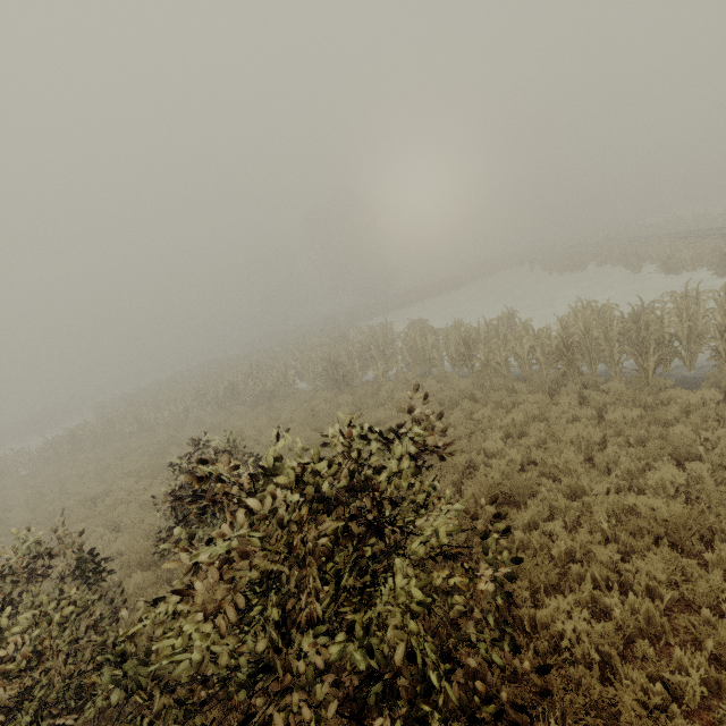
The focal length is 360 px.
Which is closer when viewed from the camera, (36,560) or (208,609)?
(208,609)

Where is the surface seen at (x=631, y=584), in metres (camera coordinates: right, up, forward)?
(3.48, -2.88, 4.71)

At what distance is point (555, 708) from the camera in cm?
373

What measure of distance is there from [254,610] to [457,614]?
1871mm

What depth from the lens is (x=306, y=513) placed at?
260 cm

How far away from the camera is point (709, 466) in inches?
236

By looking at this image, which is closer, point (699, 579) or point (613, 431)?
point (699, 579)

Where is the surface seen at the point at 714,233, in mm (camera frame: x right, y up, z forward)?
(21097, 7805, 21812)

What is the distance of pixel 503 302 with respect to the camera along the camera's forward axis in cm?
2906

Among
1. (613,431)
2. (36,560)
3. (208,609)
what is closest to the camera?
(208,609)

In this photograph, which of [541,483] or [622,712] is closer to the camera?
[622,712]

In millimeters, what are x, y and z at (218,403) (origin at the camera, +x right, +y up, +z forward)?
(-8622, -2401, 21641)

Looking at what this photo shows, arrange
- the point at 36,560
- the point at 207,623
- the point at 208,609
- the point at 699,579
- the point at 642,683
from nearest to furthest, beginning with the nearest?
the point at 208,609, the point at 207,623, the point at 642,683, the point at 699,579, the point at 36,560

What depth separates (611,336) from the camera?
10.7 meters

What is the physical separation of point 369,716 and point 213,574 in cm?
327

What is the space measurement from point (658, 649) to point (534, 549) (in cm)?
180

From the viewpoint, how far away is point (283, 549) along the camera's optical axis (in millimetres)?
3174

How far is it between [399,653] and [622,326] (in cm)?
1134

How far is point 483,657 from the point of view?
10.6ft
